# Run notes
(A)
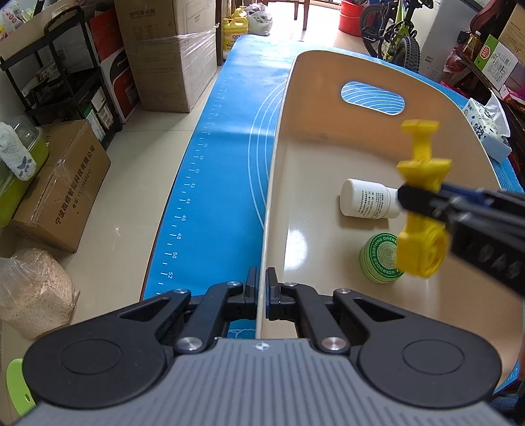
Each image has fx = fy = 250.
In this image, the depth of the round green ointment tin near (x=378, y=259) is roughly 20.2cm.
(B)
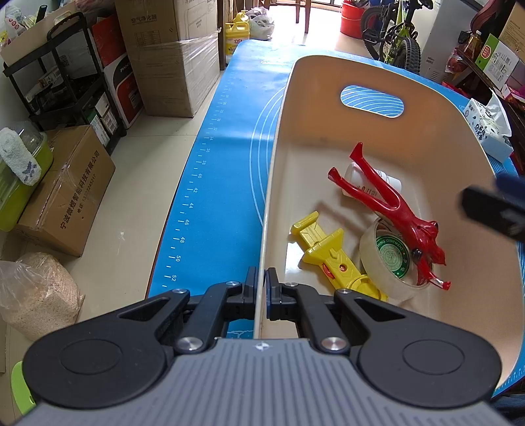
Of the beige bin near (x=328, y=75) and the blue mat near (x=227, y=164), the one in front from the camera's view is the beige bin.
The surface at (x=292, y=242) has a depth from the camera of 22.6cm.
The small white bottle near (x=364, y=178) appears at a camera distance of 22.2cm.
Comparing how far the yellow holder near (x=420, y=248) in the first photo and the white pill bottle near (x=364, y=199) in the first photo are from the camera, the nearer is the yellow holder.
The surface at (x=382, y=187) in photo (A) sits 22.2cm from the camera.
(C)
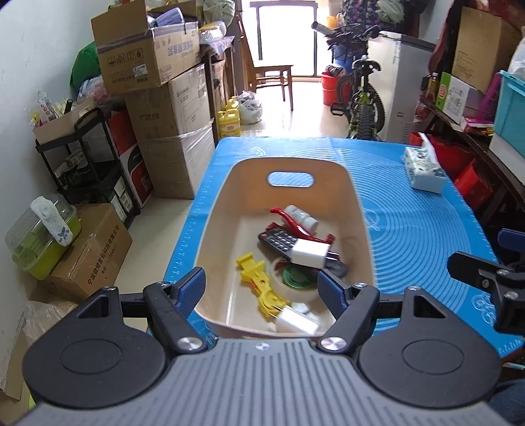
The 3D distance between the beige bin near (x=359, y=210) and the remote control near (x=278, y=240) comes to 13.9cm.
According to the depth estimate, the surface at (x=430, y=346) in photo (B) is 4.9cm from the camera.
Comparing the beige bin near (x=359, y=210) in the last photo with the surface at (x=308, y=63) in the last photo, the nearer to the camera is the beige bin near (x=359, y=210) in the last photo.
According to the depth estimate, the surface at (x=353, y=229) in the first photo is 23.4cm from the camera.
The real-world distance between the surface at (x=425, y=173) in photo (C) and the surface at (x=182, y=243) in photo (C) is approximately 55.4cm.
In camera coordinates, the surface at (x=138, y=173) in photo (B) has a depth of 80.2cm.
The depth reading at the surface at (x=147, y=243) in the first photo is 66.7cm.
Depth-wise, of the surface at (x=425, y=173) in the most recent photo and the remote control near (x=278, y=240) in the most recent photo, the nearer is the remote control near (x=278, y=240) in the most recent photo.
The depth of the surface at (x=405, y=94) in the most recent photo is 124.6cm.
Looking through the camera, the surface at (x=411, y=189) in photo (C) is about 51.7cm away.
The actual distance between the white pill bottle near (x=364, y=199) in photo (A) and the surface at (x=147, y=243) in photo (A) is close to 63.5cm.
